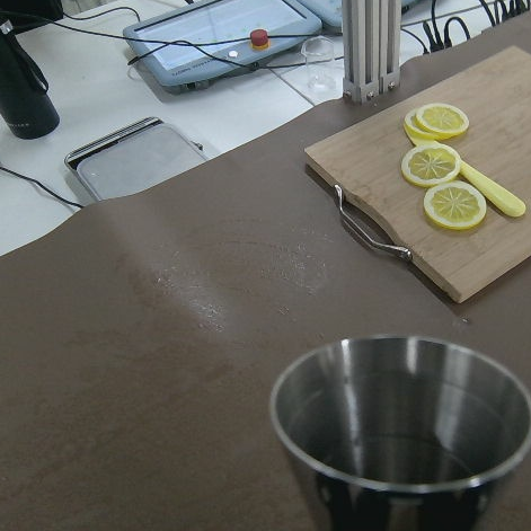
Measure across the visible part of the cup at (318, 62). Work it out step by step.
Actual size ≈ 4.5 cm
Endpoints: (305, 64), (332, 62)
Apparent size = sqrt((332 - 305)^2 + (64 - 62)^2) = 27 px
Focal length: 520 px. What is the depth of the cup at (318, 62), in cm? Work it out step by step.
Depth = focal length * actual size / apparent size = 520 * 4.5 / 27 = 86.7 cm
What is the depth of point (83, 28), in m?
0.992
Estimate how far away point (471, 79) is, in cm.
63.2
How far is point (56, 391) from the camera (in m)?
0.411
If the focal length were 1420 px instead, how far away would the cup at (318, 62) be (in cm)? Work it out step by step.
Depth = focal length * actual size / apparent size = 1420 * 4.5 / 27 = 236.7 cm
